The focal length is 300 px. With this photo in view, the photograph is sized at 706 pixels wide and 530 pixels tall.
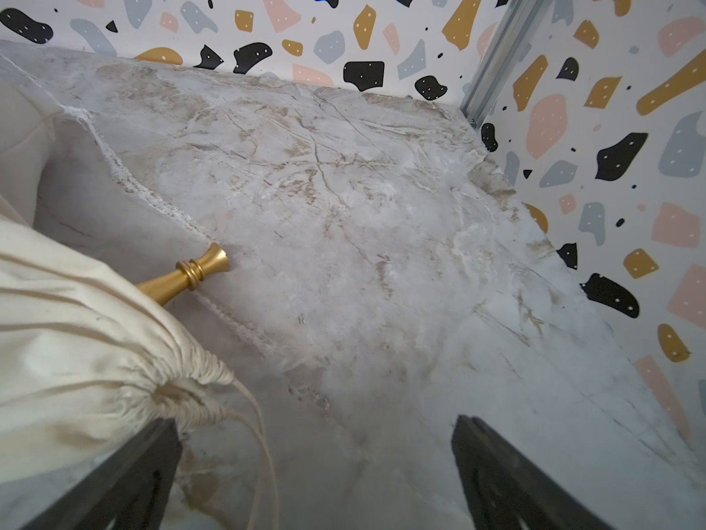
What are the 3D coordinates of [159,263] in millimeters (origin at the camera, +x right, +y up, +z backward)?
(-122, 1, -174)

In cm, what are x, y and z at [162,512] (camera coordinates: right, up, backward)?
(-5.8, -7.0, -8.4)

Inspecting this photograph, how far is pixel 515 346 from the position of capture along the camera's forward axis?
0.212m

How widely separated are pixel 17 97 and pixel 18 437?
198mm

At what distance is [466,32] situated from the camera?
409mm

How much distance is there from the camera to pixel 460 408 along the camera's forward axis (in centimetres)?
17.6

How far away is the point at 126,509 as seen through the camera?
0.071 metres

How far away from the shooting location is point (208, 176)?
22.9 cm

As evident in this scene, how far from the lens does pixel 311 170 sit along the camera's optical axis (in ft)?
0.877

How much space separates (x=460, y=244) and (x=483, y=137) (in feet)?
0.939

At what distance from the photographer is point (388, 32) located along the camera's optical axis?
0.388 metres

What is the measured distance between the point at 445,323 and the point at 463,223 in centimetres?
10.6

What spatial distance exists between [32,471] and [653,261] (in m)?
0.404

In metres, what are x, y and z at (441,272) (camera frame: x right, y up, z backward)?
(0.065, -0.005, -0.234)

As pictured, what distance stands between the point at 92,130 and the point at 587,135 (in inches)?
18.42

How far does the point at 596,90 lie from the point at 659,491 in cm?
31.9

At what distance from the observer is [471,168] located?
0.337m

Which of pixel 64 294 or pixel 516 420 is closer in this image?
pixel 64 294

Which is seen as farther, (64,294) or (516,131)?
(516,131)

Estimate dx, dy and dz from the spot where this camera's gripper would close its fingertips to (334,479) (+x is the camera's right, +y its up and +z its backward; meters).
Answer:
(0.001, -0.042, -0.043)

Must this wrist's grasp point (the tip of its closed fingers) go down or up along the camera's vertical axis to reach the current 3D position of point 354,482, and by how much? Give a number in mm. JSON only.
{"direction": "down", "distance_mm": 44}

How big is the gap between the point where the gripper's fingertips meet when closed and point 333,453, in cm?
5.9

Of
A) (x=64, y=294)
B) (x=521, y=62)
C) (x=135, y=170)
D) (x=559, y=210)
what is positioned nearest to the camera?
(x=64, y=294)

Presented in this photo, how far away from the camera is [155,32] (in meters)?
0.331

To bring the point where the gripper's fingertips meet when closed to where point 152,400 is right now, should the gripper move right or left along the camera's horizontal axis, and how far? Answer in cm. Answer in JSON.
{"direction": "left", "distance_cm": 6.2}

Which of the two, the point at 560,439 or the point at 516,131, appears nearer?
the point at 560,439

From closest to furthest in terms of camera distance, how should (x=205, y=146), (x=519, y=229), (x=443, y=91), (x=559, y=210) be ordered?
(x=205, y=146), (x=519, y=229), (x=559, y=210), (x=443, y=91)
